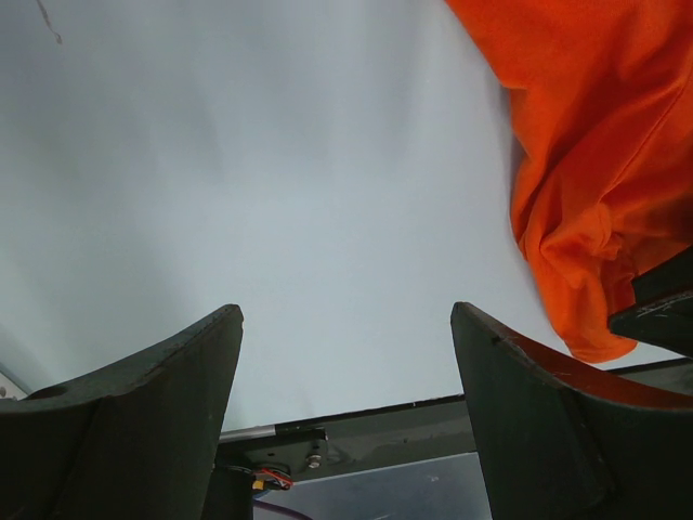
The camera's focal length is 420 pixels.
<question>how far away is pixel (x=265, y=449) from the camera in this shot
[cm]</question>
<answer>36.8</answer>
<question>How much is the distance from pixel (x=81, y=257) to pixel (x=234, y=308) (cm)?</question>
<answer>10.7</answer>
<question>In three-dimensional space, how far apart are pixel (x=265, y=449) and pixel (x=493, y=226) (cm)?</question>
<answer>27.5</answer>
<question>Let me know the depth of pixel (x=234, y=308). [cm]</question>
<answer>14.3</answer>
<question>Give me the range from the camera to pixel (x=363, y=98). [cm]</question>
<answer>17.7</answer>
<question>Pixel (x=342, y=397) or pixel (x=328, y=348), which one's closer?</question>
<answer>pixel (x=328, y=348)</answer>
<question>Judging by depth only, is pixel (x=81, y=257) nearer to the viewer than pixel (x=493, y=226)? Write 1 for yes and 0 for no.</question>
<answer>1</answer>
